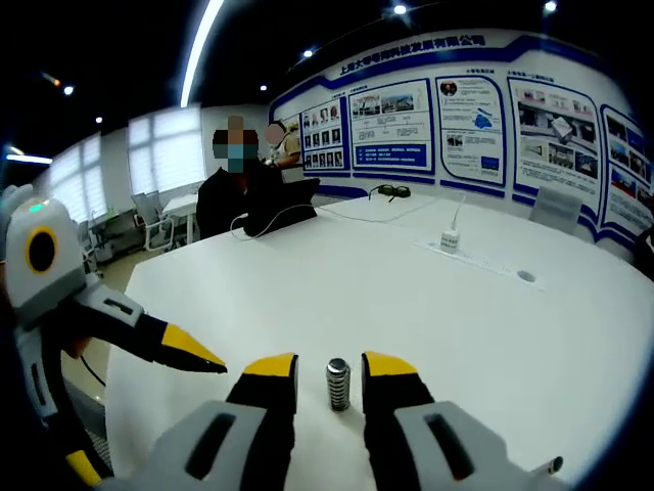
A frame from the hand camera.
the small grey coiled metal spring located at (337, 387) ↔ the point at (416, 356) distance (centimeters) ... 9.6
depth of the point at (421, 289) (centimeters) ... 27.8
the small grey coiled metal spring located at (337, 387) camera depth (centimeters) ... 12.1
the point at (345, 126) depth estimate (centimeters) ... 257.7
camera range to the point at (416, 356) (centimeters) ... 17.7
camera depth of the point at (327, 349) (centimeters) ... 19.8
